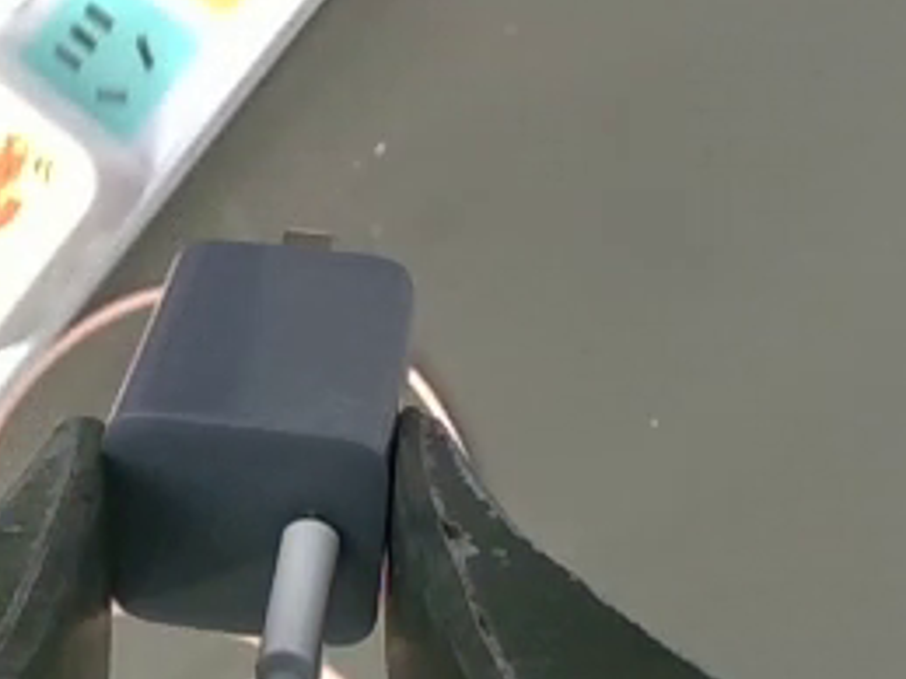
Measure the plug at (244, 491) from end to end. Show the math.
Actual size ≈ 4.2 cm
Edge pixels: (227, 632), (275, 246)
Size in pixels = sqrt((275 - 227)^2 + (632 - 246)^2) = 389 px
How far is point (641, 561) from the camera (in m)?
0.358
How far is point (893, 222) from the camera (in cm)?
35.0
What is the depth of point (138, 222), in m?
0.346
